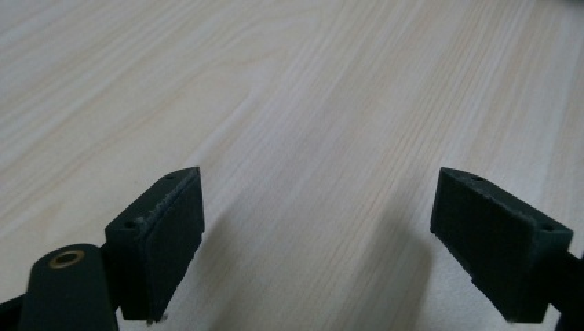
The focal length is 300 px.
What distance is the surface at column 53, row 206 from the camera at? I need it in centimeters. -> Approximately 11.5 cm.
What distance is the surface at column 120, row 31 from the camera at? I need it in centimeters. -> Approximately 16.1 cm.
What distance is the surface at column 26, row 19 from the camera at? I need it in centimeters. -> Approximately 16.6 cm.
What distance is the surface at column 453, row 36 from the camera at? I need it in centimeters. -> Approximately 15.8 cm.
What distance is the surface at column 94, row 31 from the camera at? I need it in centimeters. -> Approximately 16.1 cm.
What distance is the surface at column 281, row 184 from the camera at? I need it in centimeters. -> Approximately 11.9 cm.
